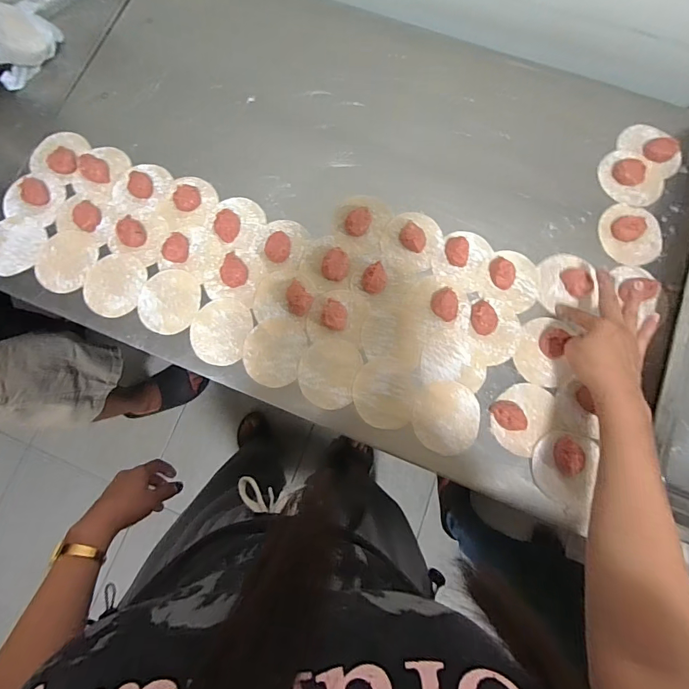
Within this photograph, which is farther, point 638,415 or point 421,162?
point 421,162

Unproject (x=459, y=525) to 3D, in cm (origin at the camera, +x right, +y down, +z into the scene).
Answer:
(29.1, 45.0, 114.0)

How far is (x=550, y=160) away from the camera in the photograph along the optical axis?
1.852ft

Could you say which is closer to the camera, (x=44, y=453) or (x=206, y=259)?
(x=206, y=259)

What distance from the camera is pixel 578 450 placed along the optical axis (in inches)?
19.88

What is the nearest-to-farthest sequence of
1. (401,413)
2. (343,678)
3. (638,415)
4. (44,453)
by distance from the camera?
1. (343,678)
2. (638,415)
3. (401,413)
4. (44,453)

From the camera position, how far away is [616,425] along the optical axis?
1.332ft

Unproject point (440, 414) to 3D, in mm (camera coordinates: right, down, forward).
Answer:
(115, 80, 519)

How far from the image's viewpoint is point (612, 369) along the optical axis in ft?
1.40

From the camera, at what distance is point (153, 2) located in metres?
0.57

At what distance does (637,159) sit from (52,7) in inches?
34.44

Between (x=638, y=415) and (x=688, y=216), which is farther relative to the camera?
(x=688, y=216)

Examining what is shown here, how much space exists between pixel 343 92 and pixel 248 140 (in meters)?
0.16

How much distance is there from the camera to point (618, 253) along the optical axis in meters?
0.55

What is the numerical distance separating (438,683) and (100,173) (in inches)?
24.76

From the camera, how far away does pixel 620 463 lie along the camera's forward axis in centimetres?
39.3

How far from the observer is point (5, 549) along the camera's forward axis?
3.927 feet

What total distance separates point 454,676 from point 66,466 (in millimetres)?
1355

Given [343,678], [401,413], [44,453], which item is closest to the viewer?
[343,678]

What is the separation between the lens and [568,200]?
561mm

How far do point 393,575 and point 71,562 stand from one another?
0.32m

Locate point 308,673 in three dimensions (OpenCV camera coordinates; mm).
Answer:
(-16, 133, 188)

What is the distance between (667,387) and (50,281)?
0.76 m
